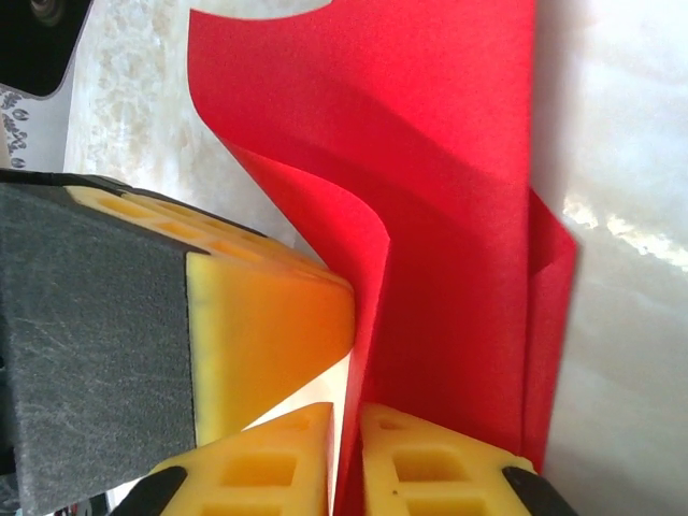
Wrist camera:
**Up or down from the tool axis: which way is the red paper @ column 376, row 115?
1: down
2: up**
2

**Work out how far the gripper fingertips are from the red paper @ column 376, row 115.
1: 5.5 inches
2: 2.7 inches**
2

